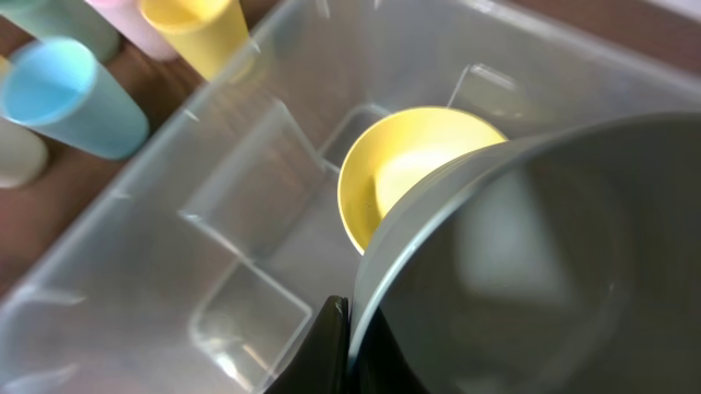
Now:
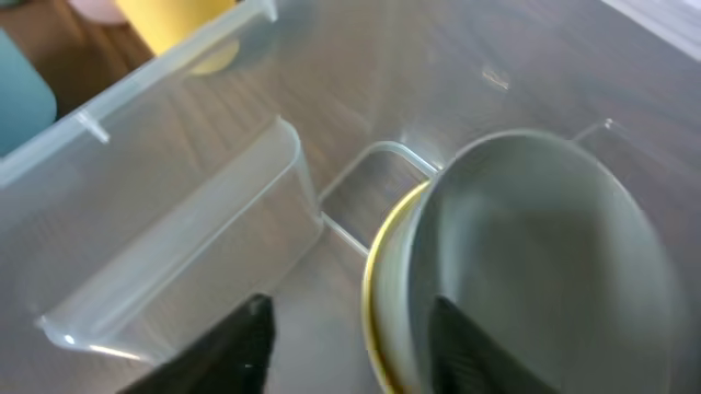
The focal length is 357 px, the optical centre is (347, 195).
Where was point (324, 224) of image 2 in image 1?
[326, 167]
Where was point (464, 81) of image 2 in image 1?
[393, 55]
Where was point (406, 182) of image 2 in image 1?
hidden
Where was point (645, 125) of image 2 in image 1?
[482, 65]
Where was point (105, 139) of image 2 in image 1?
[198, 120]
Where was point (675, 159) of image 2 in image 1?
[503, 82]
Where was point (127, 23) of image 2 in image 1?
[179, 57]
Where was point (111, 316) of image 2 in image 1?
[208, 206]
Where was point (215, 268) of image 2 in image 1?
[254, 186]
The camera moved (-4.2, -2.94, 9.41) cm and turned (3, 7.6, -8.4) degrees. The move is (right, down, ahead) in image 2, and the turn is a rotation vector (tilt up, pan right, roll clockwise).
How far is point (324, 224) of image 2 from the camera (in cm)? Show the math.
In image 1: (326, 167)
Lens distortion: small
Corrected for the turn = (326, 167) rotated by (-3, -7.6, 8.4) degrees = (281, 179)
Parallax in y = 179 - 224 = -45 px
Pixels from centre = 179 - 195 = -16 px
Depth = (focal length * move down - pixels from centre * move ahead) / parallax = (357 * (-2.94) - (-16) * 9.41) / (-45) = (-1049.58 - (-150.56)) / (-45) = -899.02 / (-45) = 20.0 cm
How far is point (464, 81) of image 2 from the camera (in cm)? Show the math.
In image 1: (393, 55)
Lens distortion: small
Corrected for the turn = (393, 55) rotated by (-3, -7.6, 8.4) degrees = (363, 82)
Parallax in x = 363 - 464 = -101 px
Pixels from centre = 363 - 347 = 16 px
Depth = (focal length * move right - pixels from centre * move ahead) / parallax = (357 * (-4.2) - 16 * 9.41) / (-101) = (-1499.4 - 150.56) / (-101) = -1649.96 / (-101) = 16.3 cm
